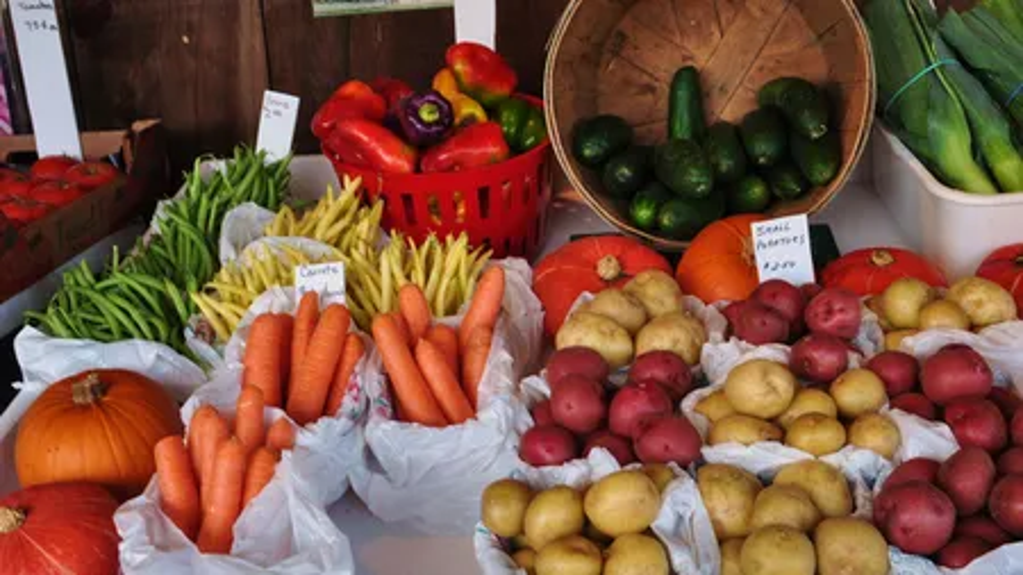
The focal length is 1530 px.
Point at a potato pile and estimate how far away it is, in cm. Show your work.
Pixel: (799, 410)
Endpoints: (699, 403), (894, 423)
Size in the image = √((894 − 699)² + (423 − 403)²) = 196 px
Real size ≈ 18.8 cm
Depth = focal length × real size / size in the image = 1530 × 18.8 / 196 = 146.8 cm
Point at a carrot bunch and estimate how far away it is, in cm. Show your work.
Pixel: (219, 469)
Endpoints: (178, 528), (262, 392)
Size in the image = √((262 − 178)² + (528 − 392)²) = 160 px
Real size ≈ 15.5 cm
Depth = focal length × real size / size in the image = 1530 × 15.5 / 160 = 148.2 cm
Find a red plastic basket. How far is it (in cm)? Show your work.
Pixel: (467, 201)
Endpoints: (337, 173), (546, 205)
Size in the image = √((546 − 337)² + (205 − 173)²) = 211 px
Real size ≈ 27.0 cm
Depth = focal length × real size / size in the image = 1530 × 27.0 / 211 = 195.8 cm
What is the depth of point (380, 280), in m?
1.794
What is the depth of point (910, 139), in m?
1.954
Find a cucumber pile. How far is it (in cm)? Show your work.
Pixel: (714, 157)
Endpoints: (576, 160), (837, 137)
Size in the image = √((837 − 576)² + (160 − 137)²) = 262 px
Real size ≈ 33.6 cm
Depth = focal length × real size / size in the image = 1530 × 33.6 / 262 = 196.2 cm
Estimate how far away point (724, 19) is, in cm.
207.1
